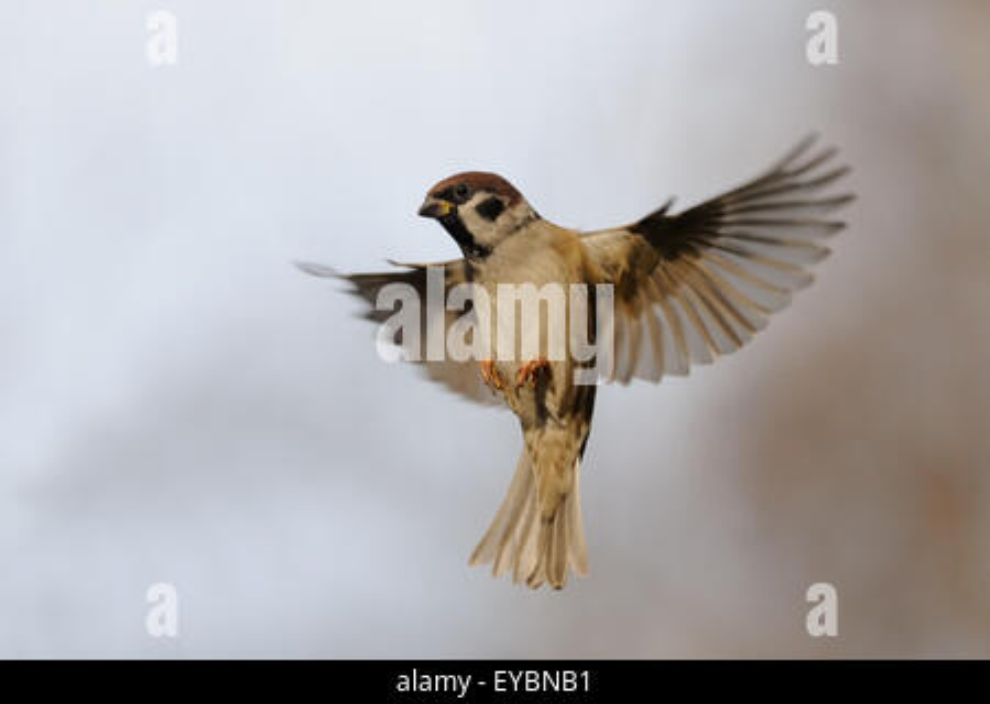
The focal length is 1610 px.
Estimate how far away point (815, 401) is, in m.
0.637
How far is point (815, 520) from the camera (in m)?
0.636
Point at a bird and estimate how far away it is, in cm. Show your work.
Position in the image: (652, 320)
Edges: (471, 557), (832, 148)
Apparent size = √((832 − 471)² + (557 − 148)²) = 546 px
Real size ≈ 15.5 cm
Distance from the camera = focal length × real size ÷ apparent size = 1610 × 15.5 ÷ 546 = 45.7 cm
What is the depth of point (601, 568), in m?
0.599
